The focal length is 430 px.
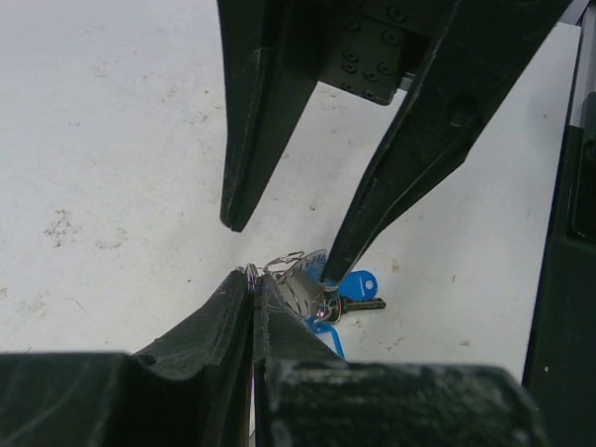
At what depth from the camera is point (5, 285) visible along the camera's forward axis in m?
0.30

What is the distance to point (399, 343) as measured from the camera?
28.9 centimetres

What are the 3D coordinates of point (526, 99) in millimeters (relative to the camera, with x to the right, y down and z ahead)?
(233, -127, 455)

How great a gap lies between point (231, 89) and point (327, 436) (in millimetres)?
135

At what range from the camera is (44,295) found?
29.5 cm

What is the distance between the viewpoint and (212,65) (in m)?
0.47

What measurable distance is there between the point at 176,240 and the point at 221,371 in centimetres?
26.9

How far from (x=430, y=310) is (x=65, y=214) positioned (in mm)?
294

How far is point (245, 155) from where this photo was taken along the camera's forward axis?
0.15 m

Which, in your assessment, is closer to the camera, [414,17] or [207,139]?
[414,17]

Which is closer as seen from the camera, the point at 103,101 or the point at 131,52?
the point at 103,101

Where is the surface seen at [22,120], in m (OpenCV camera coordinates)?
(-0.274, -0.103, 0.406)

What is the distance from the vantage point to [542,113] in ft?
1.45

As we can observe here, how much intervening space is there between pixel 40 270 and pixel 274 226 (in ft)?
0.59

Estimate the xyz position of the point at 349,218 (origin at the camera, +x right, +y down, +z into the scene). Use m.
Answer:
(0.018, -0.002, 0.152)

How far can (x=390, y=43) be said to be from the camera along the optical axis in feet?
0.48

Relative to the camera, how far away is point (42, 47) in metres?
0.48

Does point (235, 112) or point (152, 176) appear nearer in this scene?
point (235, 112)

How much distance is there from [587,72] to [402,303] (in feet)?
1.23

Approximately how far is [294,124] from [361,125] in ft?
0.85

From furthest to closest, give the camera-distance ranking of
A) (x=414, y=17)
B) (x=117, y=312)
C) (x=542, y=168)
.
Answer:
1. (x=542, y=168)
2. (x=117, y=312)
3. (x=414, y=17)

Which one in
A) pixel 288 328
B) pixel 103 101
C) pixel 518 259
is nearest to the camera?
pixel 288 328

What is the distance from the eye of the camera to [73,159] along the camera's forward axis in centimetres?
37.7
